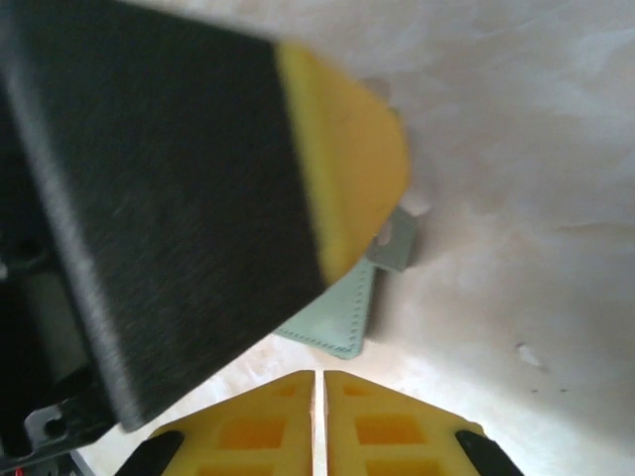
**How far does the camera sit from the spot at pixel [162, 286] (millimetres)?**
About 52mm.

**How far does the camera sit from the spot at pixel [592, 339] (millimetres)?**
About 122mm.

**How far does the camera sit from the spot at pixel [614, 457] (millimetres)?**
About 116mm.

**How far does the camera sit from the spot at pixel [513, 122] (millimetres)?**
About 143mm.

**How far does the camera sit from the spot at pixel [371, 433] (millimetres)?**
About 72mm.

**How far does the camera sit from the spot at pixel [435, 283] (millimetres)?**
About 153mm.

